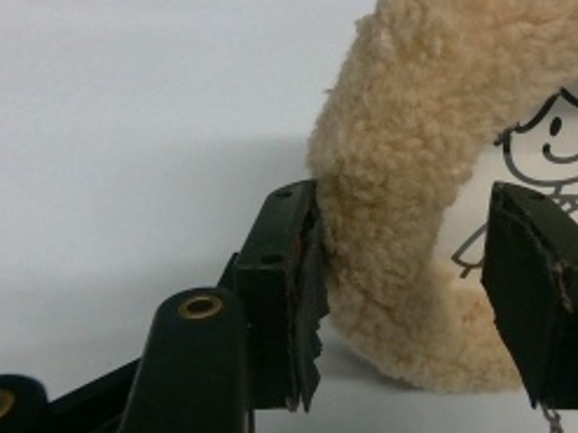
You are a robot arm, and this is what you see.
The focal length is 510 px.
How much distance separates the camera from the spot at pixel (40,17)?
0.230 m
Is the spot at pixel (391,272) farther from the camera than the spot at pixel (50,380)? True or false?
false
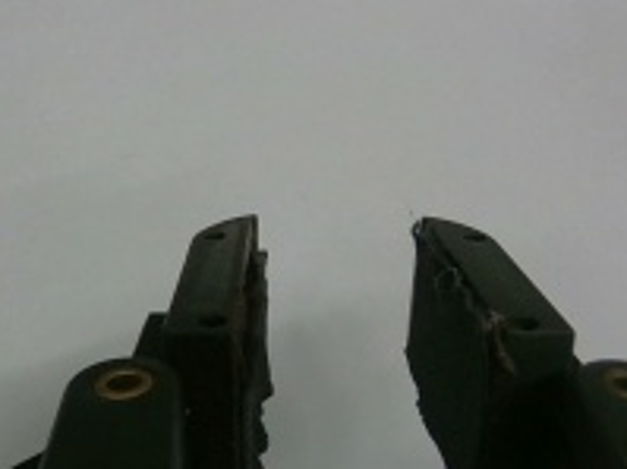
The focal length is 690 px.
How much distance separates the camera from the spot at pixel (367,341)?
0.162 m
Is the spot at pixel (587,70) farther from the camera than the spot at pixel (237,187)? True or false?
true
